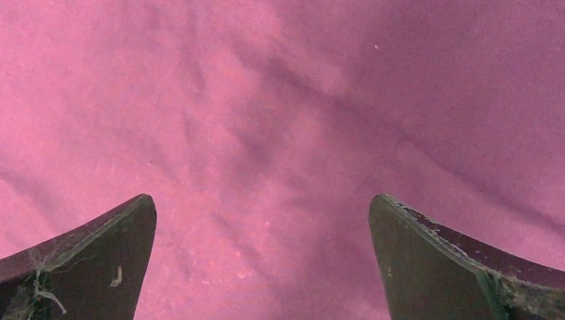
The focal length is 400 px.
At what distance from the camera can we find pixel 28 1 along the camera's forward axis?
0.245 m

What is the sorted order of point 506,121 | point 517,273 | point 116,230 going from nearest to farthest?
1. point 517,273
2. point 116,230
3. point 506,121

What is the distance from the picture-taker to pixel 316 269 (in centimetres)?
25.0

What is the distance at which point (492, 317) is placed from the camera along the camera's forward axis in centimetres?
7.1

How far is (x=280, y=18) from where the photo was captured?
0.748 feet

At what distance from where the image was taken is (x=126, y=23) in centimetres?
23.9

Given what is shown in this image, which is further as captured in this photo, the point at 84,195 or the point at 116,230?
the point at 84,195

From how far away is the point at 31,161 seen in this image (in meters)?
0.262

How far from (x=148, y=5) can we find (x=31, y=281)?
206 millimetres

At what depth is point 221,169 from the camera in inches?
9.72

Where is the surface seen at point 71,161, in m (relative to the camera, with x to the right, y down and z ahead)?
(-0.142, 0.001, 0.259)

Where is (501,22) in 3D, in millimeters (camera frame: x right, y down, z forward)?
(116, -73, 215)

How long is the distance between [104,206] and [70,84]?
0.083 metres

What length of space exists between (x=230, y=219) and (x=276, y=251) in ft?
0.117

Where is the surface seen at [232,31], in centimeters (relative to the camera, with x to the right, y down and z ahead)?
(-3.0, -7.6, 23.2)

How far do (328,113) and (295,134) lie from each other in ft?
0.076

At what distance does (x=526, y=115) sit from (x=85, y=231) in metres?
0.224

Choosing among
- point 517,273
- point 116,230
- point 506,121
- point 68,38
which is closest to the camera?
point 517,273

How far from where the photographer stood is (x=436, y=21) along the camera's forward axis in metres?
0.219

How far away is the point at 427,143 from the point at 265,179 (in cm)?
9.6

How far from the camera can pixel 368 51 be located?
225 mm

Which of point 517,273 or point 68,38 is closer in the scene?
point 517,273

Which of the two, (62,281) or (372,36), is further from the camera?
(372,36)
